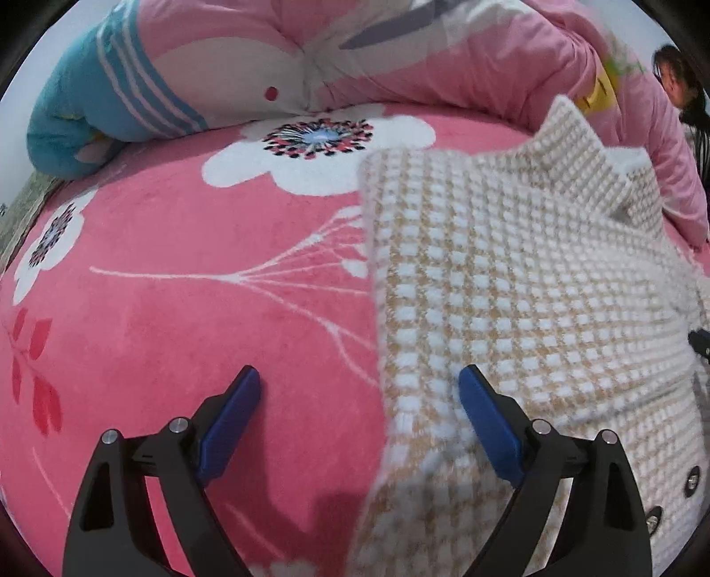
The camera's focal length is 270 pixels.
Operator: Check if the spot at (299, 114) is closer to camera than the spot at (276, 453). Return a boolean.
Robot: false
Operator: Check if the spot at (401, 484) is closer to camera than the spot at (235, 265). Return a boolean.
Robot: true
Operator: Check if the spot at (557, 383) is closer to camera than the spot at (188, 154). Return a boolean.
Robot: true
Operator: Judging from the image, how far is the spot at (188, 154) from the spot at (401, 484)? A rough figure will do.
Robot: Roughly 39 cm in a straight line.
